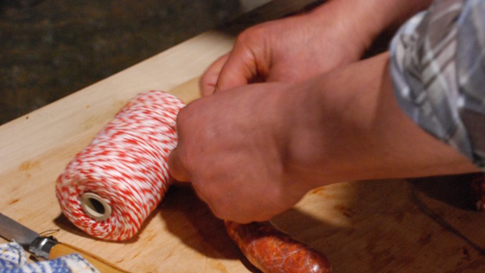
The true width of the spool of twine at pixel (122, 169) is 7.8 centimetres.
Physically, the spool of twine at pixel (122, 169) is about 14.0 centimetres in length.
